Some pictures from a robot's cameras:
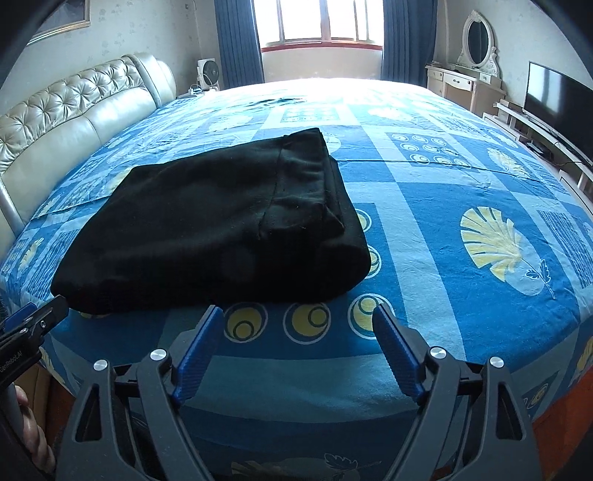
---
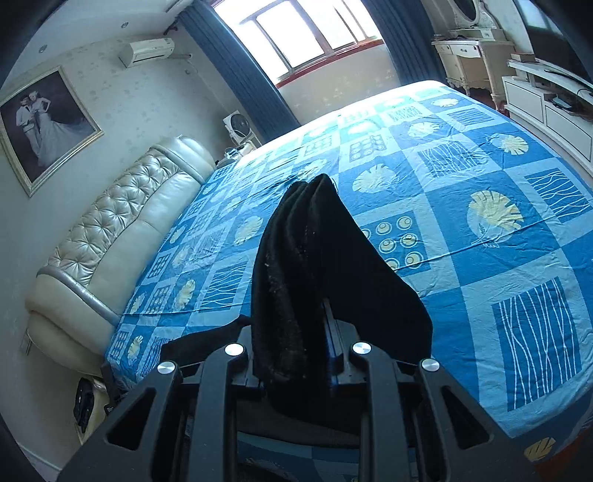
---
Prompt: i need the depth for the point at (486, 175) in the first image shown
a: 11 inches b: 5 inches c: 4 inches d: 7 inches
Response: a

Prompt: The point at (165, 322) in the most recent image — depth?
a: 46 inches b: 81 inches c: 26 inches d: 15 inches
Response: c

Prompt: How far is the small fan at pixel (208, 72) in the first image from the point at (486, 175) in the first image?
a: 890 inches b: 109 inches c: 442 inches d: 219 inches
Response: b

